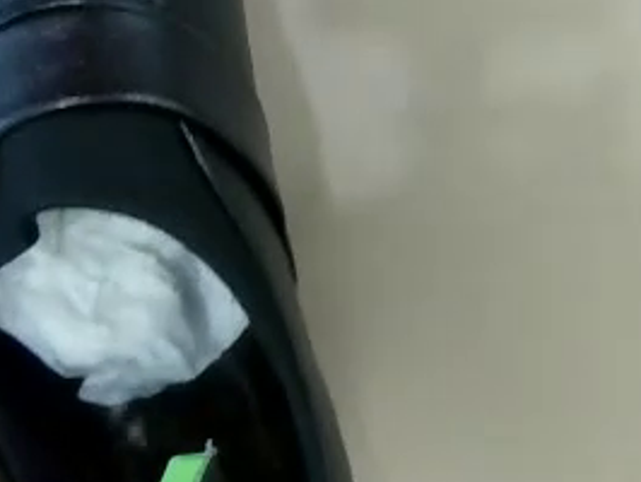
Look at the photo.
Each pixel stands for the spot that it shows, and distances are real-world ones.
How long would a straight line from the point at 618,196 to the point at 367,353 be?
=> 8.2 cm.
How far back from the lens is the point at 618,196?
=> 23.1 cm.
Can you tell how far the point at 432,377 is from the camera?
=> 24.2 cm.
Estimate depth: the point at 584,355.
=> 24.1 cm.
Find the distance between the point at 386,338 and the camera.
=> 24.0 cm.
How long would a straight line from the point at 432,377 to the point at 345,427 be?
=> 2.9 cm.
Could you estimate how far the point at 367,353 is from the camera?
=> 24.1 cm.
